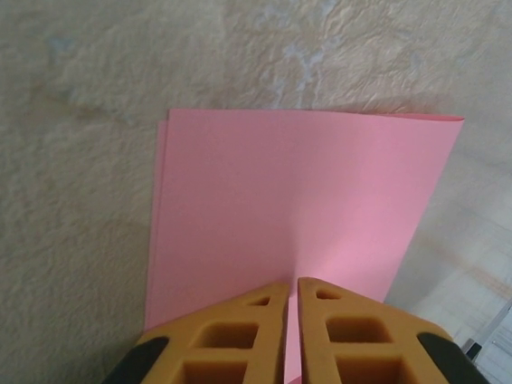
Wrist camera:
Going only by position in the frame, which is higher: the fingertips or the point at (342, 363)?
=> The fingertips
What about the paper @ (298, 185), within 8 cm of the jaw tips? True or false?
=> True
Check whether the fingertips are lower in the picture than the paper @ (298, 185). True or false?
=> True
